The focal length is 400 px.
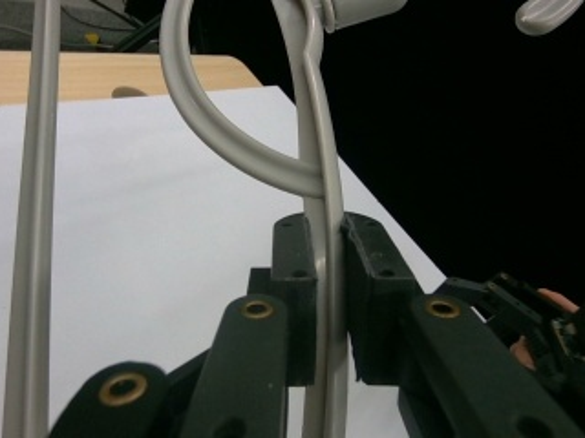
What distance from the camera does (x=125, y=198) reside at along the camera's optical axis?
1.182 ft

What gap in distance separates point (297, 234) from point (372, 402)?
0.342 meters

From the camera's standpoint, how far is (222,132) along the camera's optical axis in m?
0.096

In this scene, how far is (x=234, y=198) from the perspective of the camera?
0.438 m

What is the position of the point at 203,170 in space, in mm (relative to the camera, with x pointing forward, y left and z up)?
(438, 98, 53)

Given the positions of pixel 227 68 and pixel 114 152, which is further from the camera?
pixel 227 68

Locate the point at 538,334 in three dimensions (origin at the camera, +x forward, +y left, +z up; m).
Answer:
(0.304, -0.190, -0.090)

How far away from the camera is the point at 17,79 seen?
394 mm

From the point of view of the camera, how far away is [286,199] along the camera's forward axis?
0.485 m

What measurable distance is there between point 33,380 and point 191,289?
0.844 feet

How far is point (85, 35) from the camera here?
141.1cm

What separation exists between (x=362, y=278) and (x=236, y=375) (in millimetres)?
33

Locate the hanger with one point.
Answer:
[320, 238]

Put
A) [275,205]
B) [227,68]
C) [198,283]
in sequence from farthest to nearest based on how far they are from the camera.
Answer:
[227,68], [275,205], [198,283]

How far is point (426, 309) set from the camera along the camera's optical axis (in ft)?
0.220

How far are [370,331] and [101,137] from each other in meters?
0.384

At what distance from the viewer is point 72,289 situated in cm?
28.9

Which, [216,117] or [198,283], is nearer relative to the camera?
[216,117]
